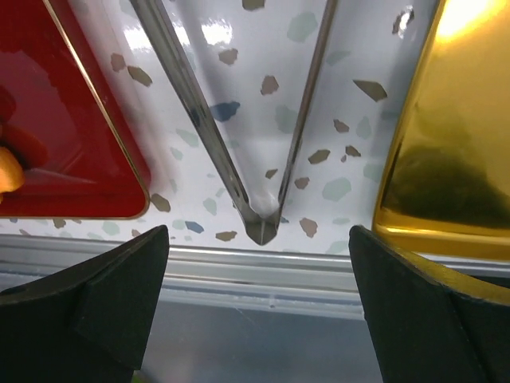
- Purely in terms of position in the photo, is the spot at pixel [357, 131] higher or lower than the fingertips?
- Higher
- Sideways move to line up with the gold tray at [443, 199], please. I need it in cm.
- Right by 11.2 cm
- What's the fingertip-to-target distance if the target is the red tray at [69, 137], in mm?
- About 145 mm
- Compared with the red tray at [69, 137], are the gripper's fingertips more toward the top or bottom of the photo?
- Bottom
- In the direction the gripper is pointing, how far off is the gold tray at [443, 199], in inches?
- About 1.5 in
